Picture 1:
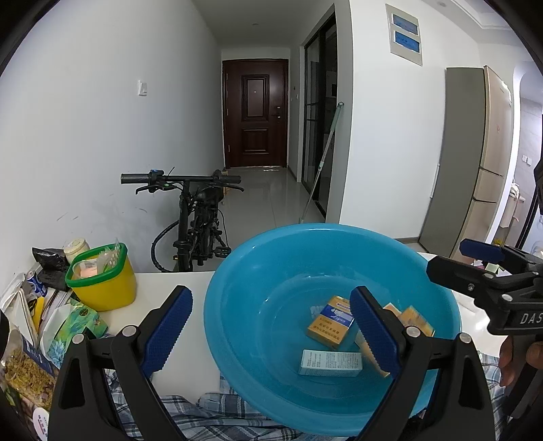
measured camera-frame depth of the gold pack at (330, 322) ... 27.8 cm
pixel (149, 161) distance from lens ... 103.3 cm
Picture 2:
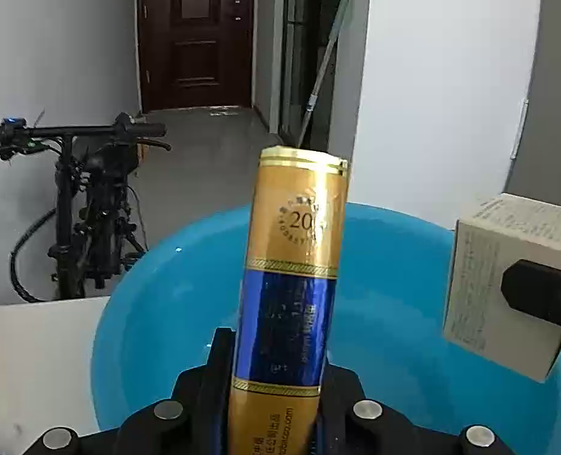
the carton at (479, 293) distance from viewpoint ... 13.5 cm
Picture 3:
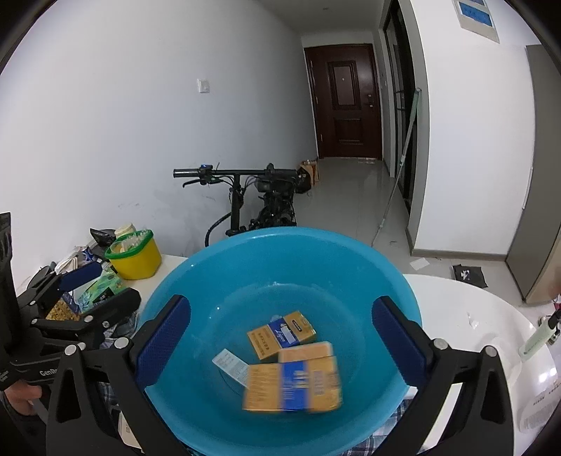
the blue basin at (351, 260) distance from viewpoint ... 30.3 cm
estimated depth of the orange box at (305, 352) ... 21.2 cm
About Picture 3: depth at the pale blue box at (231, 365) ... 23.5 cm
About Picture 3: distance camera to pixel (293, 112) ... 248.5 cm
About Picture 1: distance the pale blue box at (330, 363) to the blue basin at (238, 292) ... 15.7 cm
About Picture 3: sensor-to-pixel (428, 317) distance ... 26.9 cm
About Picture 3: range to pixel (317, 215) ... 215.5 cm
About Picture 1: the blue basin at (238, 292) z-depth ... 27.7 cm
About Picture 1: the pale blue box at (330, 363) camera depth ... 21.3 cm
